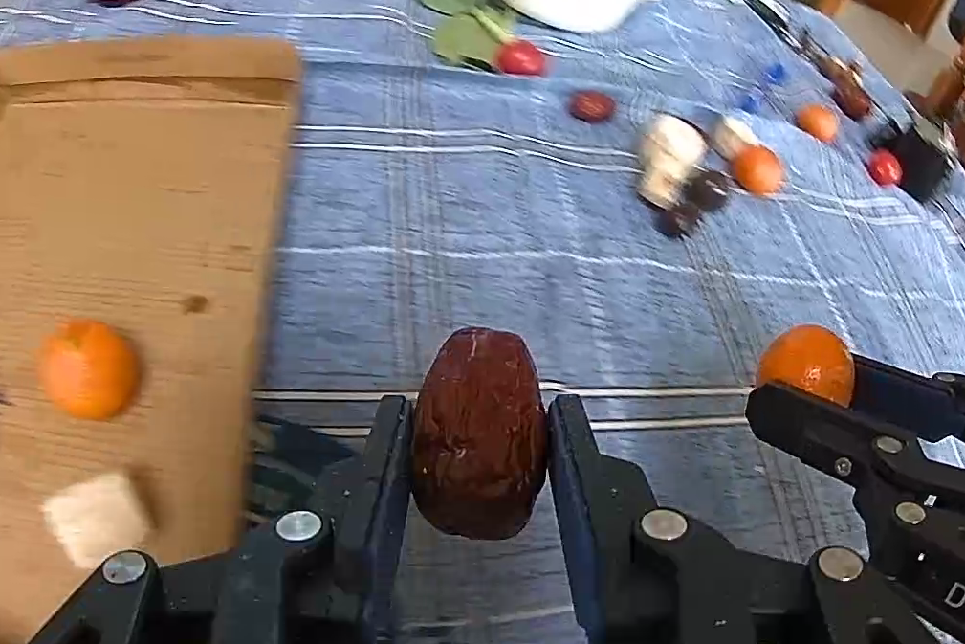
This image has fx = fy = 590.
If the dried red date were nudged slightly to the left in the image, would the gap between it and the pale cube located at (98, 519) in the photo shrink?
yes
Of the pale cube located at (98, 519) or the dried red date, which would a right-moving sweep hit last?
the dried red date
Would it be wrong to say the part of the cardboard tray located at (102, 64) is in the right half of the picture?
yes
